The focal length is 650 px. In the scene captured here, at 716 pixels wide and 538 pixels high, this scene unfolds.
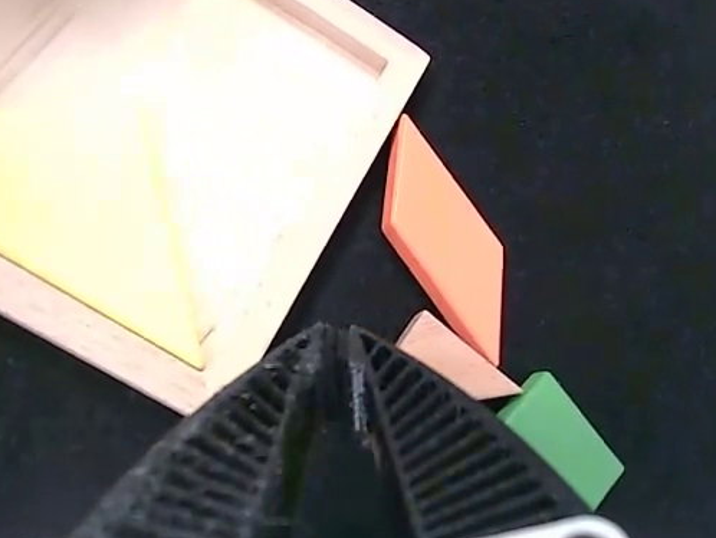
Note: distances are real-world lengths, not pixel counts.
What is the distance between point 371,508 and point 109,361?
72mm

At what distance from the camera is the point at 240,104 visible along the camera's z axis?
0.179m

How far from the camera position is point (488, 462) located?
97mm

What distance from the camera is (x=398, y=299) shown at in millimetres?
180

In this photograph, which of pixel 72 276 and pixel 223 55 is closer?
pixel 72 276

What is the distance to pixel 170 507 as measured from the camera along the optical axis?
9.1 centimetres

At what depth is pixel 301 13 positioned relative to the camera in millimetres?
189

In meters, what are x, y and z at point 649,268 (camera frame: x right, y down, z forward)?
(0.094, 0.000, 0.208)

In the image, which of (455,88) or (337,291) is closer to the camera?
(337,291)

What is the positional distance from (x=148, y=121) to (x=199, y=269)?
4.1 cm

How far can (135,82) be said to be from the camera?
17.2 cm

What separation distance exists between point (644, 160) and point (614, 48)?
0.043 m

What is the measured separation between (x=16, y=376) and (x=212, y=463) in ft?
0.242

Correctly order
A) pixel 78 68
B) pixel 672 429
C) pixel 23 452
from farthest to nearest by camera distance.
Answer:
pixel 672 429
pixel 78 68
pixel 23 452

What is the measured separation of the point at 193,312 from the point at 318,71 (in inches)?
3.08

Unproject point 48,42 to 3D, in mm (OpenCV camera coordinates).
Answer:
(-78, -57, 168)

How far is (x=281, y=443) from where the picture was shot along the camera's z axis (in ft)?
0.341

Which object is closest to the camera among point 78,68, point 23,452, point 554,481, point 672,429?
point 554,481

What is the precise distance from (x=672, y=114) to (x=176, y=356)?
0.616ft

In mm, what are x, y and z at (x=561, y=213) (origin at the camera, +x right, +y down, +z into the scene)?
(64, -18, 204)

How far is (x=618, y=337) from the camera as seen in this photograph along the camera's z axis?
0.198 metres

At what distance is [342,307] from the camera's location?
0.573 feet
